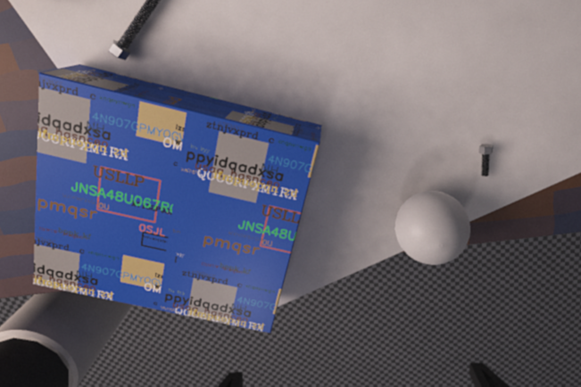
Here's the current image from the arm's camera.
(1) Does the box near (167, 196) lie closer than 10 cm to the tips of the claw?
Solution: no
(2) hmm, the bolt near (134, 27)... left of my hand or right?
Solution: left
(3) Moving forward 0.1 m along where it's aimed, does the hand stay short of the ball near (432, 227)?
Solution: yes
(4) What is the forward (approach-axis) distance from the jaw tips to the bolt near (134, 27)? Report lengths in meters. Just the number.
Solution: 0.213
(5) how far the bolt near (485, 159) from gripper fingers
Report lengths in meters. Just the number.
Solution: 0.244
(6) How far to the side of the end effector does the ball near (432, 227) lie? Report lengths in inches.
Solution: right by 2.7
